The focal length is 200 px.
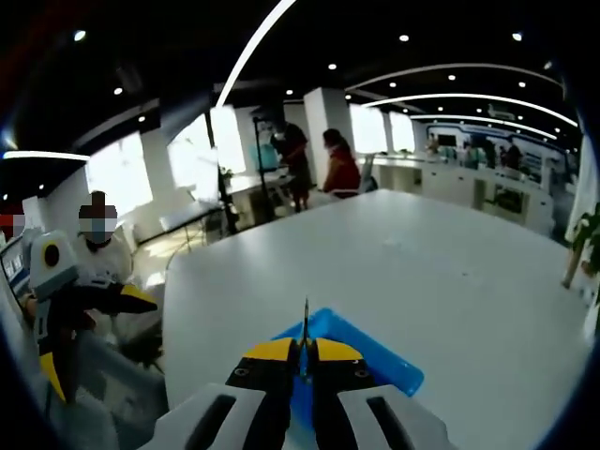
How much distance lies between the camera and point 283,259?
52.0 cm

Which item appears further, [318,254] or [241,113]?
[241,113]

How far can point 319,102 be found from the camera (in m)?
3.26

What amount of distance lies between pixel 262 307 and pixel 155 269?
2842mm

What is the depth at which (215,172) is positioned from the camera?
0.71m

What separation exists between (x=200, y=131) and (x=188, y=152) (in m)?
0.52

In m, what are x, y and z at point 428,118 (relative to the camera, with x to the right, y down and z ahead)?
(4.084, -3.962, 4.507)

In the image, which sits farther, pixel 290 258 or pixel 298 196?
pixel 298 196

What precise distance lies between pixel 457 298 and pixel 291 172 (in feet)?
8.02

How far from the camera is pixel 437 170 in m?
2.03

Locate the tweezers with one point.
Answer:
(306,328)

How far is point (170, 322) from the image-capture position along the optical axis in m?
0.33

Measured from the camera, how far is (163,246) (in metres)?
3.13

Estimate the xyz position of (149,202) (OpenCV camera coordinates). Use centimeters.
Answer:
(-340.6, -86.0, 341.8)

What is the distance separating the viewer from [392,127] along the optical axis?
4854 millimetres

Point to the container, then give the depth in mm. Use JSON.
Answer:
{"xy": [380, 367], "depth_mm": 188}

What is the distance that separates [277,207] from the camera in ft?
8.50

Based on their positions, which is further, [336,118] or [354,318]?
[336,118]

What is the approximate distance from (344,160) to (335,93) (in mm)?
2779
